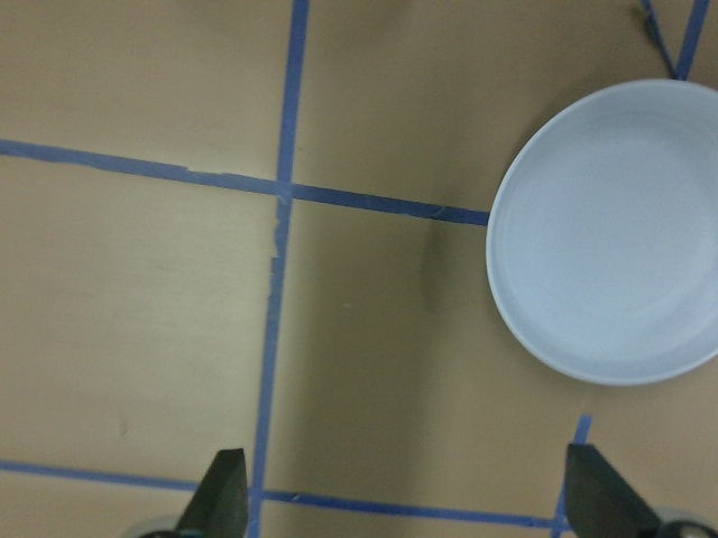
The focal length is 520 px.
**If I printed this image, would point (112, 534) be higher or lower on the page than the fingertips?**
lower

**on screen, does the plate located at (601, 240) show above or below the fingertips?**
above

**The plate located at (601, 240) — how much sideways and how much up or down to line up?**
15.2 centimetres right and 5.6 centimetres up

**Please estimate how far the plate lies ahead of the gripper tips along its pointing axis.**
about 21.0 centimetres

